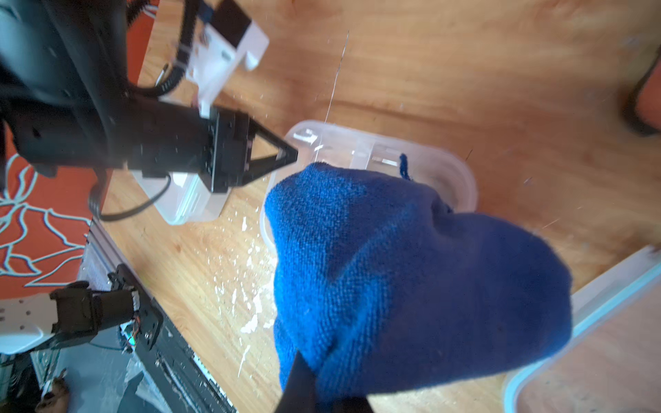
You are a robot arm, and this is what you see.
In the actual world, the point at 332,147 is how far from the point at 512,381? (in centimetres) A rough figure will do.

28 cm

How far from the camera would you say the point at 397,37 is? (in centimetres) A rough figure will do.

27 cm

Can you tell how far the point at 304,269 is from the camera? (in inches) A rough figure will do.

3 in

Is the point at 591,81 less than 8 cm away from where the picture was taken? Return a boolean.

false

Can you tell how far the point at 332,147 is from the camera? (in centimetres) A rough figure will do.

30 cm

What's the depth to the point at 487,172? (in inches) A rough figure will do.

9 in

